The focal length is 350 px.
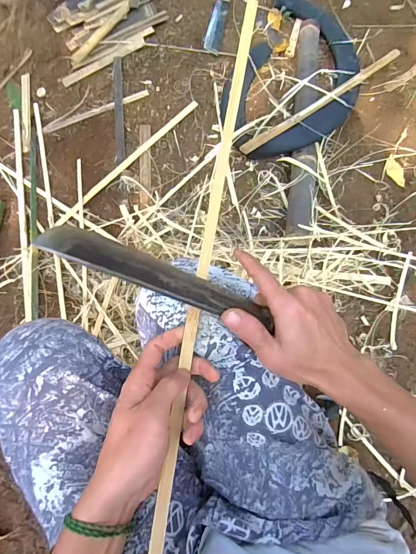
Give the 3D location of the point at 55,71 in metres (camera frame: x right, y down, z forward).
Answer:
(-0.432, -0.584, 0.999)

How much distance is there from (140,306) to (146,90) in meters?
0.801

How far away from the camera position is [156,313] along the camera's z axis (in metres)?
0.369

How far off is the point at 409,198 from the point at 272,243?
38.3cm

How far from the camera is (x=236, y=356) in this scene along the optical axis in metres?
0.370

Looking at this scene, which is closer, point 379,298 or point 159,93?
point 379,298

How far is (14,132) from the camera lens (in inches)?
37.72

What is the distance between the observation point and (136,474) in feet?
0.914

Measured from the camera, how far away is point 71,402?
0.331 meters

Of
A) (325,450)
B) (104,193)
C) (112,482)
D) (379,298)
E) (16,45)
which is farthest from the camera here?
(16,45)

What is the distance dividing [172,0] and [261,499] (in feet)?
4.282

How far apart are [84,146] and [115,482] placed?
882 millimetres

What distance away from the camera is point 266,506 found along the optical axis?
398 millimetres

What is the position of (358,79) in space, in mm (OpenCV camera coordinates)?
(430, -562, 1003)

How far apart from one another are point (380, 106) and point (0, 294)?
3.733ft

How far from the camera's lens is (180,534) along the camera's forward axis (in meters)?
0.401

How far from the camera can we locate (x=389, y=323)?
2.598 feet

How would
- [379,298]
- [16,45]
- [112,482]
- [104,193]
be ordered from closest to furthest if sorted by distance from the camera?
[112,482], [379,298], [104,193], [16,45]

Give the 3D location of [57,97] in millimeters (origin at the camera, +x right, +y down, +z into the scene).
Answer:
(-423, -506, 994)

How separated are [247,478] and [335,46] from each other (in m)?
1.200

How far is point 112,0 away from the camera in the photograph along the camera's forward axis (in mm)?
994

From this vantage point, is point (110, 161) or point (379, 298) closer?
point (379, 298)

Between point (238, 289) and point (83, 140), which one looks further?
point (83, 140)
